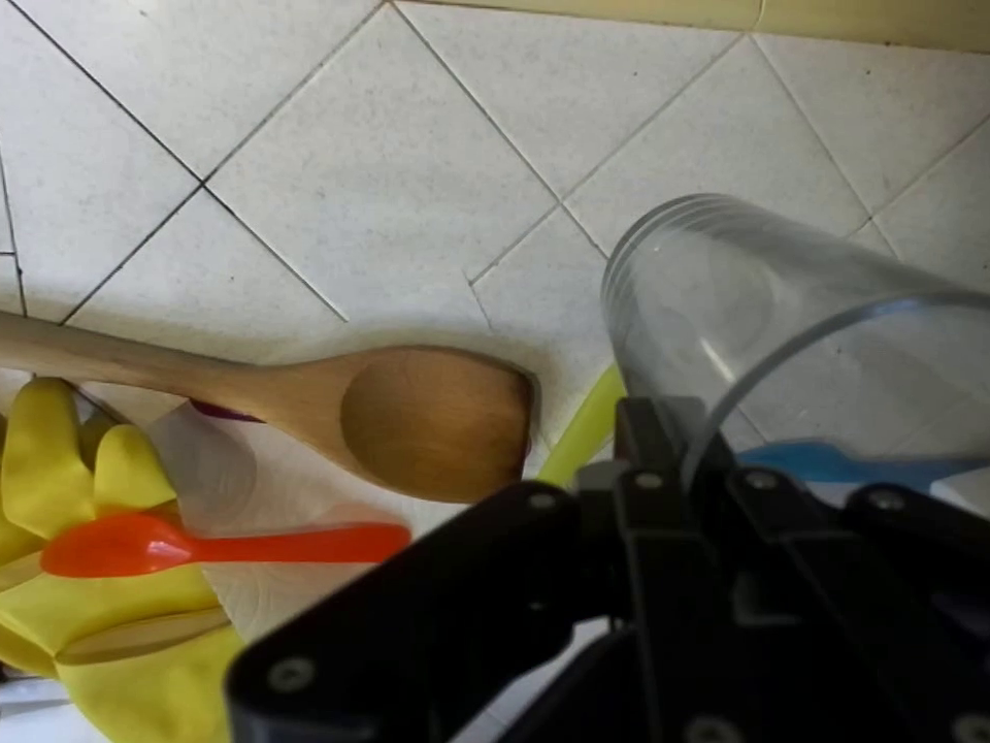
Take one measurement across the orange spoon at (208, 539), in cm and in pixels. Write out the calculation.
Actual size ≈ 15.6 cm
Endpoints: (45, 548), (408, 529)
Size in the image = sqrt((408 - 45)^2 + (548 - 529)^2) = 363 px
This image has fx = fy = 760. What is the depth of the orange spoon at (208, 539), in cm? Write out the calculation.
Depth = focal length * actual size / size in the image = 760 * 15.6 / 363 = 32.7 cm
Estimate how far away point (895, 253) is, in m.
0.375
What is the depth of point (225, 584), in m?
0.334
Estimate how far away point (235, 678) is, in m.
0.084
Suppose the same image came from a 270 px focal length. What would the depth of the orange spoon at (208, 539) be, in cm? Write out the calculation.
Depth = focal length * actual size / size in the image = 270 * 15.6 / 363 = 11.6 cm
